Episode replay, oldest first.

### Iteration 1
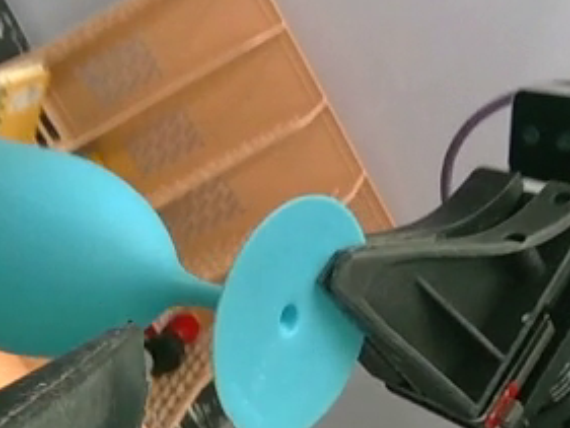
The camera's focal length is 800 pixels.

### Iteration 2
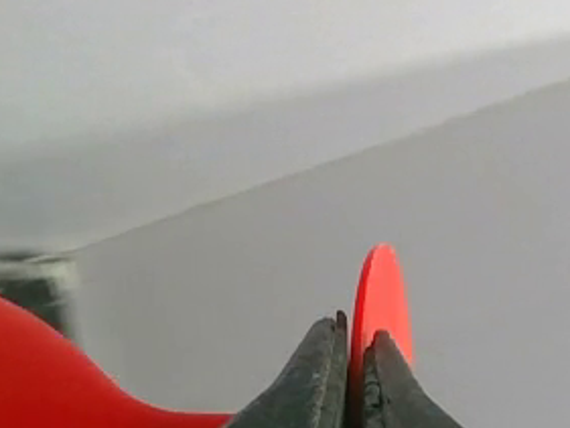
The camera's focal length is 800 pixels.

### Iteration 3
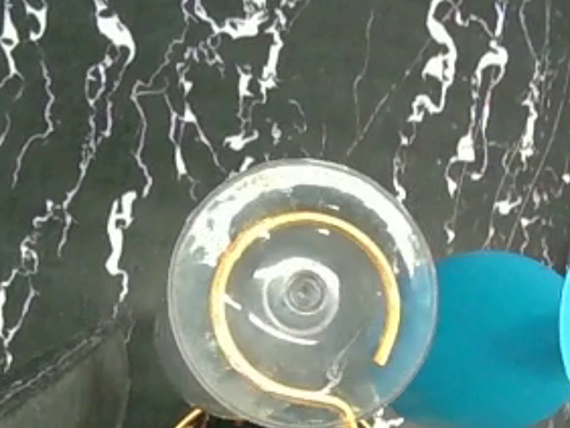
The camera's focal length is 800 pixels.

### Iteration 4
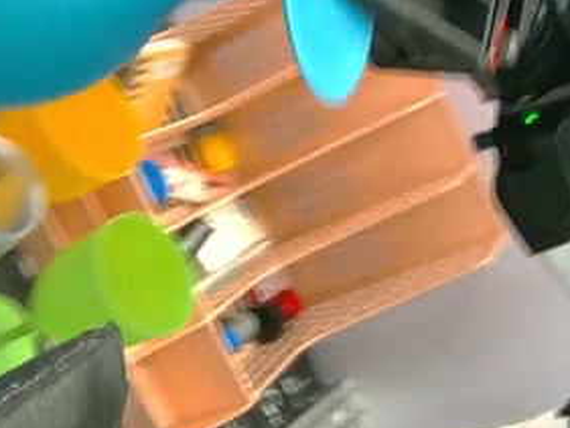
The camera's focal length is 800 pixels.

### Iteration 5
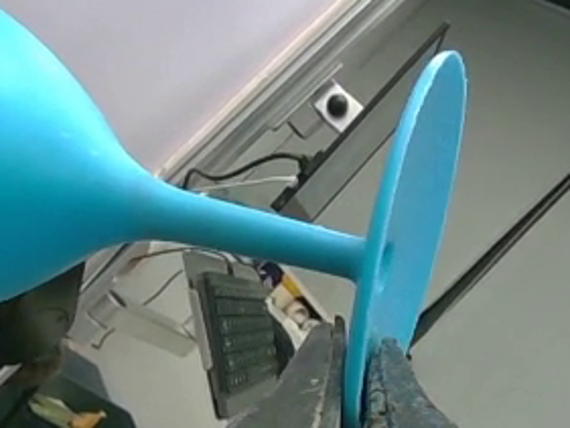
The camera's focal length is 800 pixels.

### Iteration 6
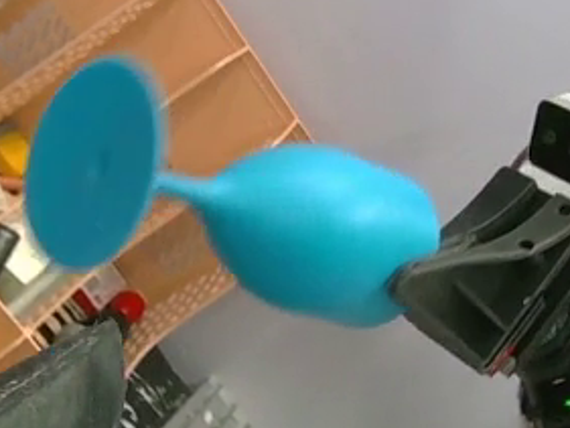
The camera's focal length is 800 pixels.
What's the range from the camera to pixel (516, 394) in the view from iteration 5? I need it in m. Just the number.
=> 2.744
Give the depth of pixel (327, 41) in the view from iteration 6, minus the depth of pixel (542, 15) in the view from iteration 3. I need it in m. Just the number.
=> 0.191
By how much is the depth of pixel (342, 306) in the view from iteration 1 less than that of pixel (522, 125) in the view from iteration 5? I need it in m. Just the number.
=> 3.078
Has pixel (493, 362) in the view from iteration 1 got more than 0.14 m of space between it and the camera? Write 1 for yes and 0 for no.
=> 1
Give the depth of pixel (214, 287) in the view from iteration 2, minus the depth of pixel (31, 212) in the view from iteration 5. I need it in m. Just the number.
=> 0.737
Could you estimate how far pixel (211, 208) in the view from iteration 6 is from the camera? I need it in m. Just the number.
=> 0.333
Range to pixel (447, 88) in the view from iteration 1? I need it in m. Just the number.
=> 0.774
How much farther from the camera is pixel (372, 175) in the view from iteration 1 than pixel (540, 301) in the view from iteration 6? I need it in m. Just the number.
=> 0.428
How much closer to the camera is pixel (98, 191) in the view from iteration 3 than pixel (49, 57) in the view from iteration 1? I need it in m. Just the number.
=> 0.263
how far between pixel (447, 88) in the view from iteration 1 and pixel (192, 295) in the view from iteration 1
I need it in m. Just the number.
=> 0.570
